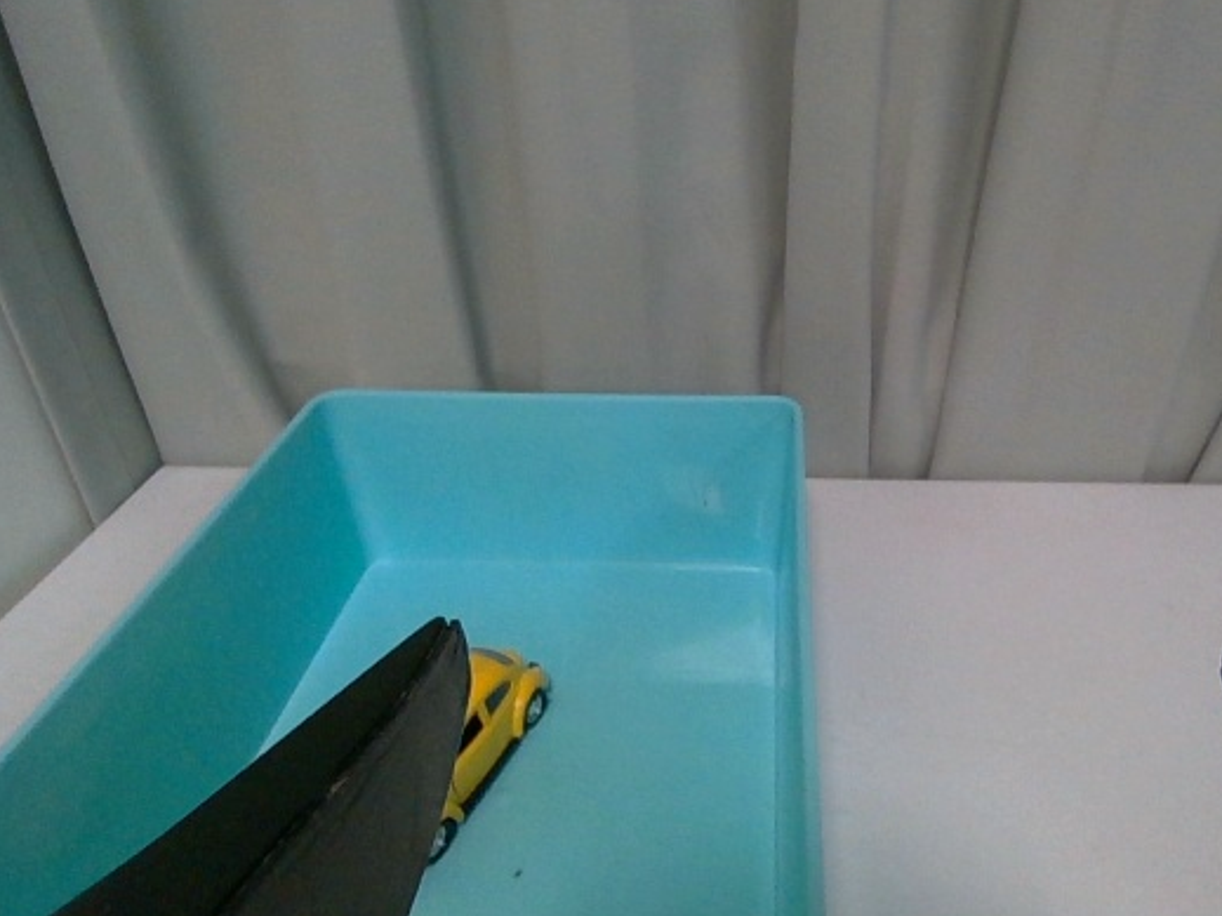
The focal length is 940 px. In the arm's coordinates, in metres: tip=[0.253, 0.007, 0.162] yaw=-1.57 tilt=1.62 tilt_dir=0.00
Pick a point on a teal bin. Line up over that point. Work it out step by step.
Teal bin: at (693, 851)
Spot straight below the gripper: below the picture
Gap right in the picture ≈ -0.024 m
Gap up in the picture ≈ 0.164 m
Picture right, in the arm's axes = (cos(yaw), sin(yaw)) = (cos(-1.57), sin(-1.57)) = (0.001, -1.000)
Picture up, in the arm's axes = (-sin(yaw), cos(yaw)) = (1.000, 0.001)
Move = gap right * picture right + gap up * picture up = -0.024 * (0.001, -1.000) + 0.164 * (1.000, 0.001) = (0.164, 0.024) m
New position = tip + move = (0.253, 0.007) + (0.164, 0.024) = (0.417, 0.031) m
Length of the move = sqrt(0.164^2 + 0.024^2) = 0.166 m
Lined up before the move (within 0.02 m)? 0.166 >= 0.02, so no
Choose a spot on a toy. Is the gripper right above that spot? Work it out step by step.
Toy: at (509, 686)
Spot straight below the gripper: below the picture
Gap right in the picture ≈ -0.100 m
Gap up in the picture ≈ 0.209 m
Picture right, in the arm's axes = (cos(yaw), sin(yaw)) = (cos(-1.57), sin(-1.57)) = (0.001, -1.000)
Picture up, in the arm's axes = (-sin(yaw), cos(yaw)) = (1.000, 0.001)
Move = gap right * picture right + gap up * picture up = -0.100 * (0.001, -1.000) + 0.209 * (1.000, 0.001) = (0.209, 0.100) m
New position = tip + move = (0.253, 0.007) + (0.209, 0.100) = (0.462, 0.107) m
Length of the move = sqrt(0.209^2 + 0.100^2) = 0.232 m
Lined up (within 0.02 m)? 0.232 >= 0.02, so no
